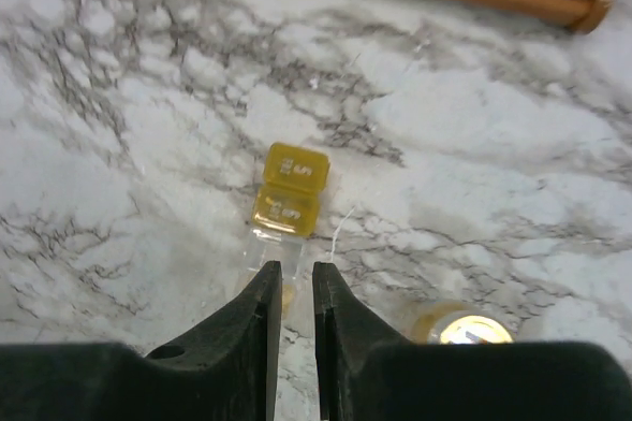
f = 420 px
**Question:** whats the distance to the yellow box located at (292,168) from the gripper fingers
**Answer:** 5.5 in

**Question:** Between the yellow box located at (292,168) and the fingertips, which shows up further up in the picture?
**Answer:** the yellow box located at (292,168)

